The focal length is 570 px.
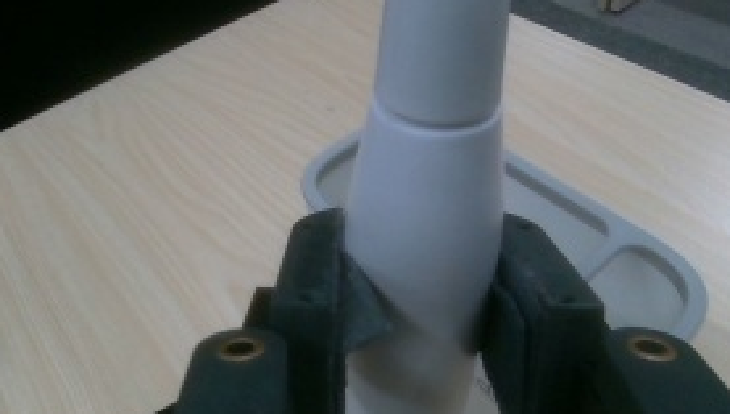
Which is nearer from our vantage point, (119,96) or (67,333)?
(67,333)

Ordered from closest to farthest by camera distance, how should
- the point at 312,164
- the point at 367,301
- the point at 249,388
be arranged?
1. the point at 249,388
2. the point at 367,301
3. the point at 312,164

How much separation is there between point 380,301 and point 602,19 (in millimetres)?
1691

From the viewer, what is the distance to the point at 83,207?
1.337 feet

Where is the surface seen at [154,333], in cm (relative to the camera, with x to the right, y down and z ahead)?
(-12.2, 7.3, 32.8)

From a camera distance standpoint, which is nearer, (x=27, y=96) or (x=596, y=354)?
(x=596, y=354)

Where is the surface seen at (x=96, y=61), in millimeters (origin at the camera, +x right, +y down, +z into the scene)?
(-272, -147, 575)

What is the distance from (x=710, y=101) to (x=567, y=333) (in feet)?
1.380

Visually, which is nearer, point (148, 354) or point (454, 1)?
point (454, 1)

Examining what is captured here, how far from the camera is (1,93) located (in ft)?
1.747

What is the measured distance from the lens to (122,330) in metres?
0.332

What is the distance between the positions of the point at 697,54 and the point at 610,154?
4.158ft

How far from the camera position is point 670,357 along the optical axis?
0.069 metres

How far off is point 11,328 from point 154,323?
0.296 feet

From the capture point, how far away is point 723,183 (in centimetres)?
36.2

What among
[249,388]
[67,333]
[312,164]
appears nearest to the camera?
[249,388]

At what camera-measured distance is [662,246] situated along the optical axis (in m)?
0.196

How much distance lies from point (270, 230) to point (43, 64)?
0.337m

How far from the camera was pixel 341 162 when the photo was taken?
0.253 m

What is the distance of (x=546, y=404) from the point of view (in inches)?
3.00

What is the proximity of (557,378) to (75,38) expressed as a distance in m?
0.599

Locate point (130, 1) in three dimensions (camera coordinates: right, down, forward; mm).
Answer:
(-236, -207, 573)

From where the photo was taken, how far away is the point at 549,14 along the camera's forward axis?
1605mm
